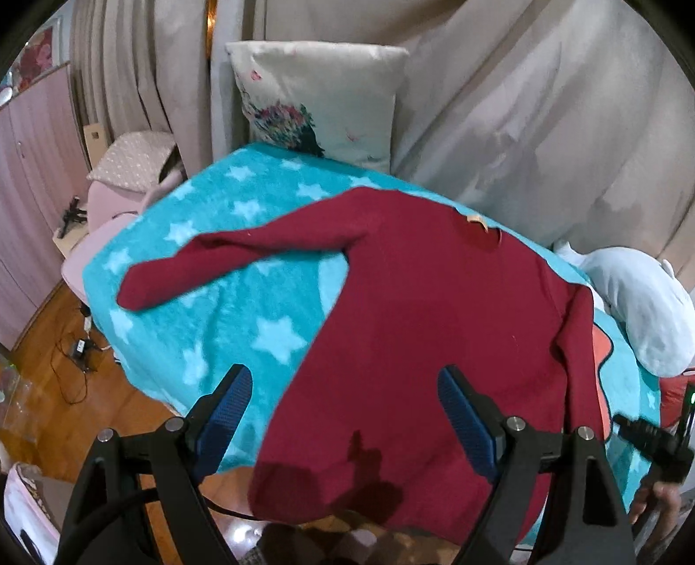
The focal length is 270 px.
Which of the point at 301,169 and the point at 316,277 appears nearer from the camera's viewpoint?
the point at 316,277

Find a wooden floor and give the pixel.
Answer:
(51, 371)

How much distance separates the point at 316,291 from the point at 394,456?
203 mm

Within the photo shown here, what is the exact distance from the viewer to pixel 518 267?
411 millimetres

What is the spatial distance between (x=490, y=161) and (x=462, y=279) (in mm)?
310

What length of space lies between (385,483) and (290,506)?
8.4cm

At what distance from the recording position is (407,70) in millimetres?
398

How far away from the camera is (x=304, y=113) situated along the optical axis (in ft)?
1.430

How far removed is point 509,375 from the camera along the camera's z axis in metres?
0.275

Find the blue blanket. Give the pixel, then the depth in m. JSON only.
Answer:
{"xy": [223, 305], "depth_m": 0.288}

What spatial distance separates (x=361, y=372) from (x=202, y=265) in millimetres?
224

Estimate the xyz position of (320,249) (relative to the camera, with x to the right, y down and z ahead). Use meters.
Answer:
(-0.035, -0.043, 0.350)

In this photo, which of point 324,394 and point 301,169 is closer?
point 324,394

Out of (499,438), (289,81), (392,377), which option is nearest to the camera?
(499,438)

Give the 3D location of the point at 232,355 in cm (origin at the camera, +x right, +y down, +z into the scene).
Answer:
(-11.8, 7.5, 25.4)

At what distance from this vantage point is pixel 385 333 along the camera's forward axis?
28.9 cm

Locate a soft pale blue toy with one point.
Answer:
[640, 305]

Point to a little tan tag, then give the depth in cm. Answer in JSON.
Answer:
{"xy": [476, 218], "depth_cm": 47.3}

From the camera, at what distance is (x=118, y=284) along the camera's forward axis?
27.7cm

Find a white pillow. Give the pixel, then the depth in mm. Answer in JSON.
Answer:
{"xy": [320, 98], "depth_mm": 401}

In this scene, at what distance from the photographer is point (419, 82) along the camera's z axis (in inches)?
16.02

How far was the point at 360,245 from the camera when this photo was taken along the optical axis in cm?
36.4
